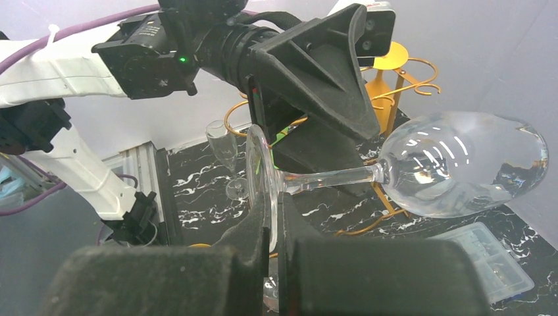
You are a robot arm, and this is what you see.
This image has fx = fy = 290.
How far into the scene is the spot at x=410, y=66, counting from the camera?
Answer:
77.9cm.
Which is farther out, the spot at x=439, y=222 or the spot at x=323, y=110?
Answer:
The spot at x=439, y=222.
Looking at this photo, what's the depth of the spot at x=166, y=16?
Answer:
22.7cm.
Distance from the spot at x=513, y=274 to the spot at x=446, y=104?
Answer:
40.5cm.
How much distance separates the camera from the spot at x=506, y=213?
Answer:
62.7cm.
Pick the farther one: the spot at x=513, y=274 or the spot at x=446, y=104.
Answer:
The spot at x=446, y=104.
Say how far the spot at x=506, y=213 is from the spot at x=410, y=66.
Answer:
43.1cm.
